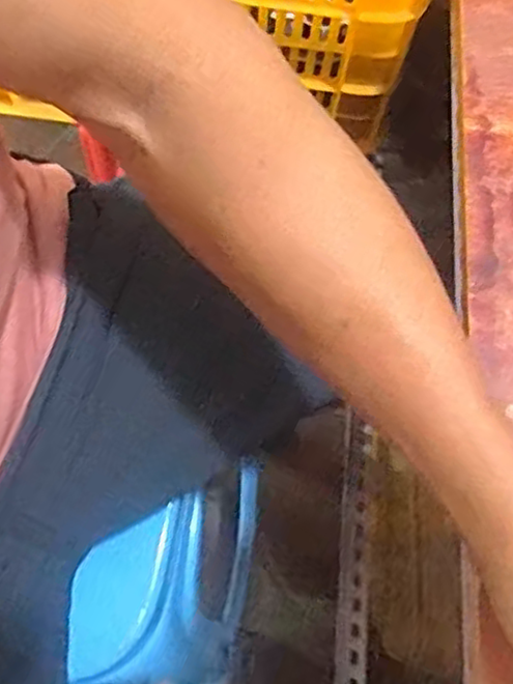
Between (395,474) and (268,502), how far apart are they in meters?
0.192

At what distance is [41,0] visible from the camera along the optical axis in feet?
0.740

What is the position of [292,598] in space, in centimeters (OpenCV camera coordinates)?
(5.1, 30.3, 93.7)

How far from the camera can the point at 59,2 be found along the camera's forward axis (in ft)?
0.741

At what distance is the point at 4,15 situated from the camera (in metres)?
0.232

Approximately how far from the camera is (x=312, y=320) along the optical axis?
0.279 m

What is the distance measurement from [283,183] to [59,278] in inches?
8.25

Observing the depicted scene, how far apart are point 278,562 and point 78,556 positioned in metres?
0.540

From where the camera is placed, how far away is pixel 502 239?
368 millimetres

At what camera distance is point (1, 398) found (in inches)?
15.65

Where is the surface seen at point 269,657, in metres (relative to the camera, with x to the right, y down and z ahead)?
(0.022, 0.358, 0.911)

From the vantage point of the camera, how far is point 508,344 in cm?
35.4

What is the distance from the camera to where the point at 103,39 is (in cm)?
23.7

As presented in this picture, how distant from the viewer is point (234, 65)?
0.822ft

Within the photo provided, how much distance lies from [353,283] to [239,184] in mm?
57

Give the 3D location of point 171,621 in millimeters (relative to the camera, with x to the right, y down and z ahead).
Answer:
(-61, 207, 599)
